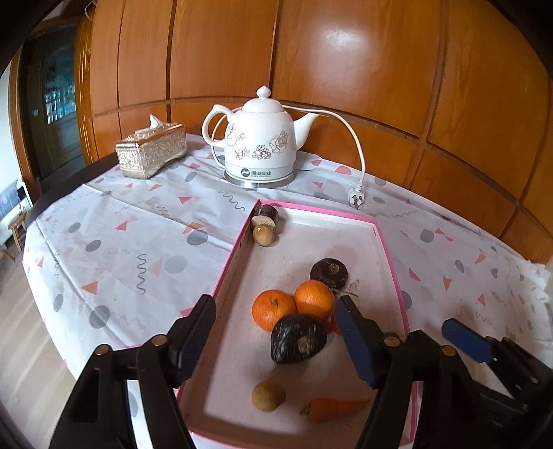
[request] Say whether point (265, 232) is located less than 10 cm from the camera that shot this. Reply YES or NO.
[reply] NO
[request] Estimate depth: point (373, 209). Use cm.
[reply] I'd estimate 39.0 cm.
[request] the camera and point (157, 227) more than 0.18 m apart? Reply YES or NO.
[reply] YES
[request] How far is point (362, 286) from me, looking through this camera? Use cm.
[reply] About 24.1 cm from the camera.
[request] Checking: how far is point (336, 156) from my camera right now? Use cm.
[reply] It's about 48.6 cm away.
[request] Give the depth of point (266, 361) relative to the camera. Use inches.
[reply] Around 6.5 in.
